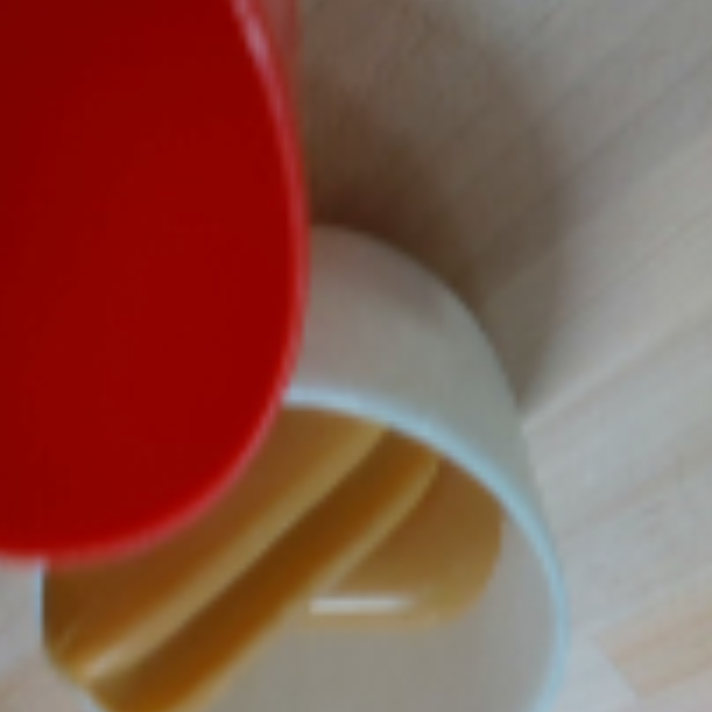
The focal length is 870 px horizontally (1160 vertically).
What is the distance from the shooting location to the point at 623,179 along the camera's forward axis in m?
0.176

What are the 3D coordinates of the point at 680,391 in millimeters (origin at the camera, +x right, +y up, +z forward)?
(77, -6, 208)

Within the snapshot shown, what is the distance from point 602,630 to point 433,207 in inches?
5.25

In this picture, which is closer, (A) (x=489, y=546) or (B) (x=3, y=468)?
(B) (x=3, y=468)

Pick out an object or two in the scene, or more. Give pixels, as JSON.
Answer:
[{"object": "cup", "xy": [88, 215]}, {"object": "plate", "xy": [489, 447]}]

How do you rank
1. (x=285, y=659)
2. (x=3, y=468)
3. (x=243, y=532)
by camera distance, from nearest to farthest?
(x=3, y=468)
(x=243, y=532)
(x=285, y=659)

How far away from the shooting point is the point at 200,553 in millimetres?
155

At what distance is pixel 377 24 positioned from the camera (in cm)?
16.0

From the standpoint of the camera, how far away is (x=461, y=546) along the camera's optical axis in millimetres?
191

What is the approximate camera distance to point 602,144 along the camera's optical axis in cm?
17.2

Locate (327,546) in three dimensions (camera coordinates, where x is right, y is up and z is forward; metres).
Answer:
(-0.006, -0.028, 0.172)

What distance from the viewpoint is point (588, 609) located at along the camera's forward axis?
26.0 centimetres

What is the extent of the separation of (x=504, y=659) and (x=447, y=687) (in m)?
0.018

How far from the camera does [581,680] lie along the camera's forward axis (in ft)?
0.921

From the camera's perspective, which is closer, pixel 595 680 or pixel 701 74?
pixel 701 74

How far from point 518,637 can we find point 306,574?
0.177 ft

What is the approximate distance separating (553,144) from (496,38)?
0.071ft

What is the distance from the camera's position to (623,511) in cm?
23.4
